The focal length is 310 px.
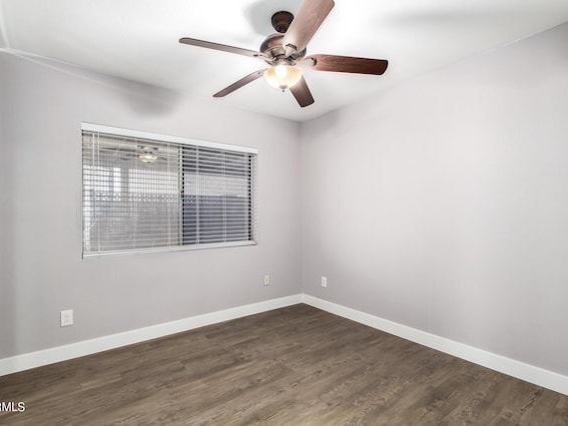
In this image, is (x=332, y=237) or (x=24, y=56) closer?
(x=24, y=56)

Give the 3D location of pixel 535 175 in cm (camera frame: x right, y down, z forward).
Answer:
(173, -26, 217)

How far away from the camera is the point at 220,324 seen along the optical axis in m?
3.22

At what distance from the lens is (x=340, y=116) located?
3514mm

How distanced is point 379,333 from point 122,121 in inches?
123

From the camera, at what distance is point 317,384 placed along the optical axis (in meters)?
2.14

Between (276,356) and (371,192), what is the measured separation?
1840 millimetres

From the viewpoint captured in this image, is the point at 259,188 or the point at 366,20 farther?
the point at 259,188

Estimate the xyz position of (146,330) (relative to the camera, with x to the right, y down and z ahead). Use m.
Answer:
(-1.28, 1.09, 2.81)

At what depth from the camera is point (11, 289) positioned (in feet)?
7.27

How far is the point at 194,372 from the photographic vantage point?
2269 millimetres

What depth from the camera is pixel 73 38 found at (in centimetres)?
209

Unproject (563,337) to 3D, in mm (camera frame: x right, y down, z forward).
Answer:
(1823, 814, 2065)

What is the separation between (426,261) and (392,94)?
1.62 metres

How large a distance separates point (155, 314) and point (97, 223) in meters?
0.99

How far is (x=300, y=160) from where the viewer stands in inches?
159

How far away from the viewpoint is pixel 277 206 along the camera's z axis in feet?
12.5

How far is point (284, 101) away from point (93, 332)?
284cm

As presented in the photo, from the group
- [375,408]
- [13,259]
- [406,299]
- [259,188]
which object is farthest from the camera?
[259,188]

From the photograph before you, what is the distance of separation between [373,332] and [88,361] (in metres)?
2.52

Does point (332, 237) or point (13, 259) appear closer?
point (13, 259)

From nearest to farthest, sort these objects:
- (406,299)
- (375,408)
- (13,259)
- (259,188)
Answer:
(375,408) → (13,259) → (406,299) → (259,188)

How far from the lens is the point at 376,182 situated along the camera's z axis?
3166 mm
